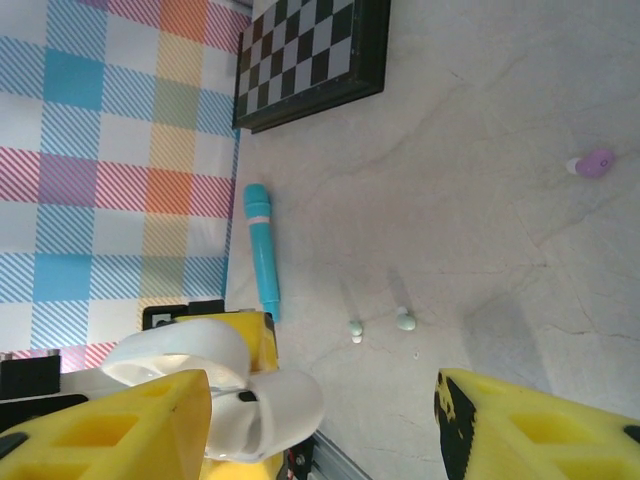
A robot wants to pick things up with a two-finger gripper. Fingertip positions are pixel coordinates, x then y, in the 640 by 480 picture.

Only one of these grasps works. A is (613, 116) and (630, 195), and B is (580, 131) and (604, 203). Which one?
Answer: B

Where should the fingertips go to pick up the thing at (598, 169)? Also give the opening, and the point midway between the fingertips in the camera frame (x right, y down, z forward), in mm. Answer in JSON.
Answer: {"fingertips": [[584, 141], [600, 192]], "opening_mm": 39, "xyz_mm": [198, -53, 278]}

